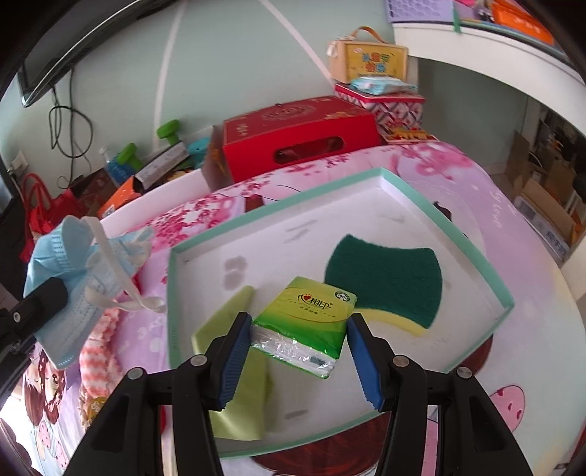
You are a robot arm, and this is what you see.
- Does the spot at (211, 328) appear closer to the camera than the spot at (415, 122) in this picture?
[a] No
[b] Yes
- b
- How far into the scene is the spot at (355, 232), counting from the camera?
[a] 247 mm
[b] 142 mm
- a
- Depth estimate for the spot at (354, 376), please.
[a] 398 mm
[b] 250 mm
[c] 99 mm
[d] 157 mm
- d
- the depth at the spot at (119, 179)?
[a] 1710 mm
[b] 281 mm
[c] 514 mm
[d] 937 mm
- c
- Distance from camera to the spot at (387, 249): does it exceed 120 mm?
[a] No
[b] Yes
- b
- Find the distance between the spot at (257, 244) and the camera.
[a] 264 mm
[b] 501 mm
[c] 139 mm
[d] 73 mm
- a
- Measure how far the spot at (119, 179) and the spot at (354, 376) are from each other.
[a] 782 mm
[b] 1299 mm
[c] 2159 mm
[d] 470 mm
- a
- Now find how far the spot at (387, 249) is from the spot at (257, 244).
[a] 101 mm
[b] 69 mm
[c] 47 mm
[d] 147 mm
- d
